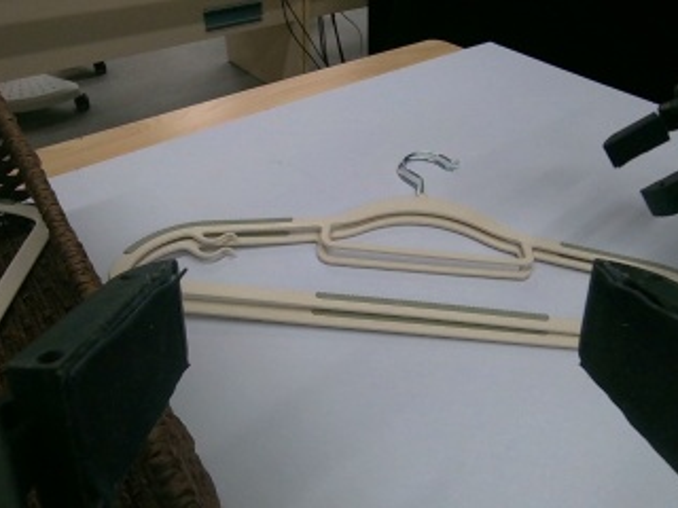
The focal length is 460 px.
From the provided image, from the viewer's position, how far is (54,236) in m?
0.158

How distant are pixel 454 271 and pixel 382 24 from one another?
1.398 metres

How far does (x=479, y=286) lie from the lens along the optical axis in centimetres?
32.1

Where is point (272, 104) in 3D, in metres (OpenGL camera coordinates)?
(-0.080, 0.180, -0.551)

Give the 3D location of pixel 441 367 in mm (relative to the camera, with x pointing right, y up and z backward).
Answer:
(61, -67, -272)

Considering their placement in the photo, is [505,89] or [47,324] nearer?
[47,324]

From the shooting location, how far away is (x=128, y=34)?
132.5 centimetres

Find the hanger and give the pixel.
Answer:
[416,219]

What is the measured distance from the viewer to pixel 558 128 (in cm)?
49.7

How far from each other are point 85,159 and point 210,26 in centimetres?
121.7

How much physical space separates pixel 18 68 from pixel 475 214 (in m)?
1.348

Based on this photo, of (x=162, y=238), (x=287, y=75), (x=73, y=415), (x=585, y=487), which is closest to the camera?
(x=73, y=415)

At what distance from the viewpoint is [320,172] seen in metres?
0.416

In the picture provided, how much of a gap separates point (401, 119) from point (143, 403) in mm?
463

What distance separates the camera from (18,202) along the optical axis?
1.080ft

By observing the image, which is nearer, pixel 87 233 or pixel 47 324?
pixel 47 324

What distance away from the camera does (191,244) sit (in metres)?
0.329

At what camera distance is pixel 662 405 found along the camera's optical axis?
0.075 metres
